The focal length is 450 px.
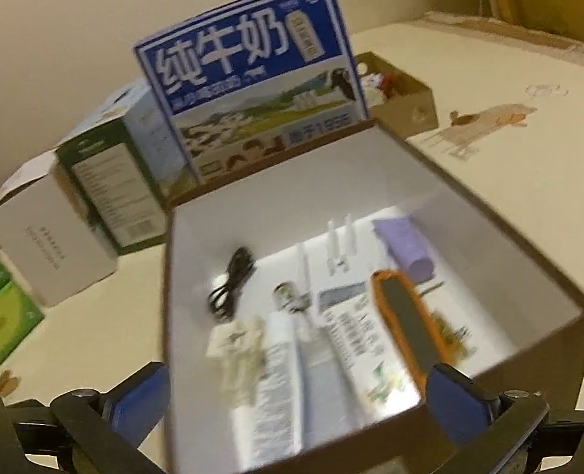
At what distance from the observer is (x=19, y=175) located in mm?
587

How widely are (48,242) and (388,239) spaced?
0.46 m

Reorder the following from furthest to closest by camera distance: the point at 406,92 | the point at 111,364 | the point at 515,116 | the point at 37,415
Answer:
the point at 406,92 → the point at 515,116 → the point at 111,364 → the point at 37,415

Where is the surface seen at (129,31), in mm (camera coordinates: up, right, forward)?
(571, -445, 1100)

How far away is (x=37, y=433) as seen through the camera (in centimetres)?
7.5

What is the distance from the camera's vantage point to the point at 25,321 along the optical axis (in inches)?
22.75

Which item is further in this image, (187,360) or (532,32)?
(532,32)

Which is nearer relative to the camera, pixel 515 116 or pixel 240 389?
pixel 240 389

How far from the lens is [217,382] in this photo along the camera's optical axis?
1.208 feet

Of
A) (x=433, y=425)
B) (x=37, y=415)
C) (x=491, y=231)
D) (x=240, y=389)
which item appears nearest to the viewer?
(x=37, y=415)

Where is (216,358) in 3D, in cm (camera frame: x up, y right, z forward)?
(-10.6, -6.6, 38.1)

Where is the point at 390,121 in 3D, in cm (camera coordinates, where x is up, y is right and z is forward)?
(17.5, 14.6, 65.4)

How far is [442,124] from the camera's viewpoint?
675 millimetres

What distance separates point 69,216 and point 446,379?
0.58 metres

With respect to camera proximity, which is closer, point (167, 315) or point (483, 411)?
point (483, 411)

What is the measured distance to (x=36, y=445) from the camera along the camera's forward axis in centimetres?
7.6

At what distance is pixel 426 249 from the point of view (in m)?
0.42

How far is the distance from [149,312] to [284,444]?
296 mm

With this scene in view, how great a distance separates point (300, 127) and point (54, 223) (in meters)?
0.36

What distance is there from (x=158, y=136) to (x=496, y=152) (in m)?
0.48

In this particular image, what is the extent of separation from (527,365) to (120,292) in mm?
526

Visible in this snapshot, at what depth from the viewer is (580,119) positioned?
1.866 ft

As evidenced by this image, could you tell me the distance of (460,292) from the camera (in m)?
0.39
